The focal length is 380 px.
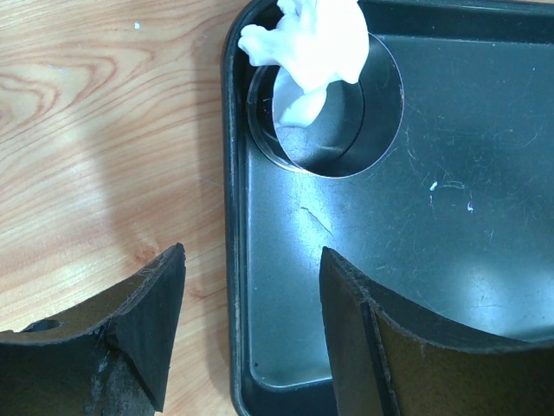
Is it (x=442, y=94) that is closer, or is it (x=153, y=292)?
(x=153, y=292)

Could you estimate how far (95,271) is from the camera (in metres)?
0.188

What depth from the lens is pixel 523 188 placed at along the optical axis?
0.860 feet

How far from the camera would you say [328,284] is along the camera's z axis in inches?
5.07

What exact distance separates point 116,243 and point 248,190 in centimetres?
7.5

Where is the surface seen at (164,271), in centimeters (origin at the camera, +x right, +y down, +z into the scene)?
(-3.4, 1.9, 11.1)

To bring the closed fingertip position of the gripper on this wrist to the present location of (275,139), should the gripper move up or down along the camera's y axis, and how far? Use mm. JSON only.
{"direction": "up", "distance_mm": 50}

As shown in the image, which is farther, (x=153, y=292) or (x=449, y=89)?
(x=449, y=89)

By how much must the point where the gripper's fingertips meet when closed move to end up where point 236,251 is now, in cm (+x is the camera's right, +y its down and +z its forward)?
(-1.0, 0.3, 3.8)

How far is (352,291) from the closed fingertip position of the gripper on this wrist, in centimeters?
5.7

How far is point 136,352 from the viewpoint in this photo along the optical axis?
0.278 feet

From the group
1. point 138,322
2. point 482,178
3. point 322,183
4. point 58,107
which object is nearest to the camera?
point 138,322

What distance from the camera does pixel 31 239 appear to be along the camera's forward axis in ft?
0.576

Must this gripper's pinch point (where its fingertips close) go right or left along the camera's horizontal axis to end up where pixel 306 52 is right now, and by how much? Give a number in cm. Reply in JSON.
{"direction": "right", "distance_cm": 2.2}

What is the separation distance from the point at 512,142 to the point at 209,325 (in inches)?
8.84

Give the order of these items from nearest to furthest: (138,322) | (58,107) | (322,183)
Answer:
(138,322)
(58,107)
(322,183)

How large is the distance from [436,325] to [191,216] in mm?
144

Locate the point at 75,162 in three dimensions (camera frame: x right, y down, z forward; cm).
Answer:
(-9.8, -2.2, 17.5)

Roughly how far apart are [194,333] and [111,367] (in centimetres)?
14.9

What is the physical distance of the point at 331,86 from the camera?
205mm

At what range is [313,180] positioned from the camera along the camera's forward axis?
21.5 cm

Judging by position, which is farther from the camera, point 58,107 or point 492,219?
point 492,219

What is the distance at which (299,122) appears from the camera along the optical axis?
0.630 feet

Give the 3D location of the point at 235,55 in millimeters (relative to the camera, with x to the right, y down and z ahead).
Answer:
(-19, -67, 164)

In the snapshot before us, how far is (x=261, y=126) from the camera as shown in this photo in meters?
0.183

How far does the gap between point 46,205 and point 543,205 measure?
1.028 feet

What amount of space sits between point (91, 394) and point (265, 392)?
0.625 ft
